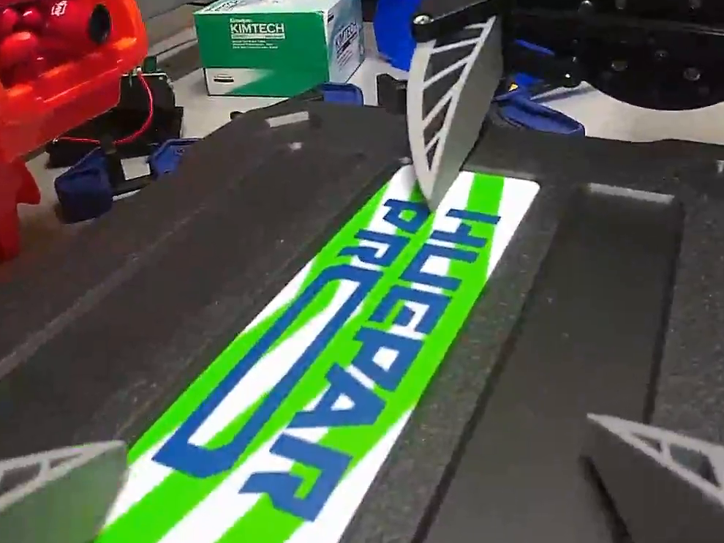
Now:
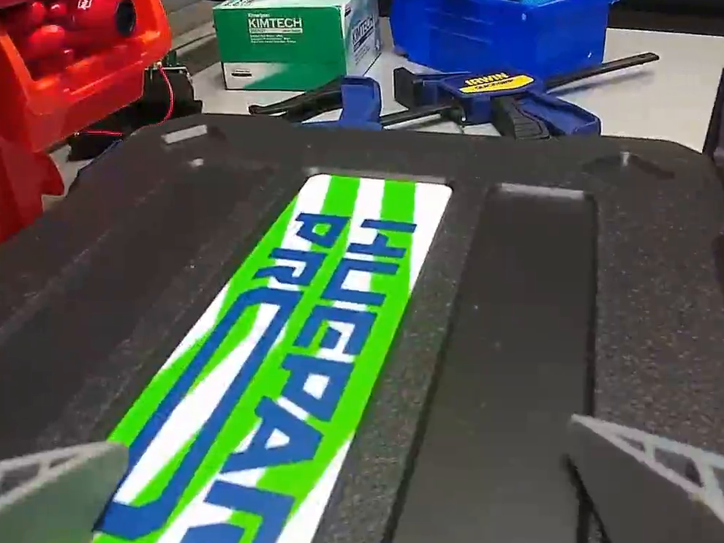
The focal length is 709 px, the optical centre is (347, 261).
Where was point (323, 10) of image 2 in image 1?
[306, 15]
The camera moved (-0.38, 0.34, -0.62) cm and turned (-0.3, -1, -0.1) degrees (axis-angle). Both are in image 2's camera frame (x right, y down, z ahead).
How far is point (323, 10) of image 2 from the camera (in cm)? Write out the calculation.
In image 1: (306, 15)
Lens distortion: small
Corrected for the turn = (306, 15) rotated by (0.3, 1, 0.1) degrees = (319, 11)
Parallax in x = 319 - 323 = -4 px, too small to triangulate
Depth ~ 58.5 cm
